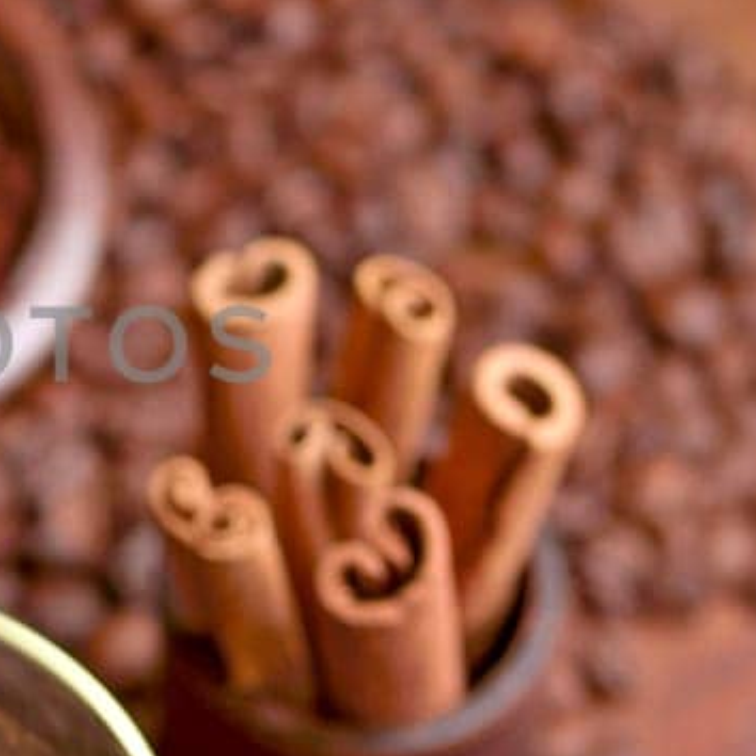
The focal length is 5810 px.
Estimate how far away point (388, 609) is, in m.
0.70
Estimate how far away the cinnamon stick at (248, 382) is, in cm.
70.3
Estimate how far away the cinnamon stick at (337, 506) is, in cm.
70.1
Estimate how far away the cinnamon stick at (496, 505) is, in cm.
70.0
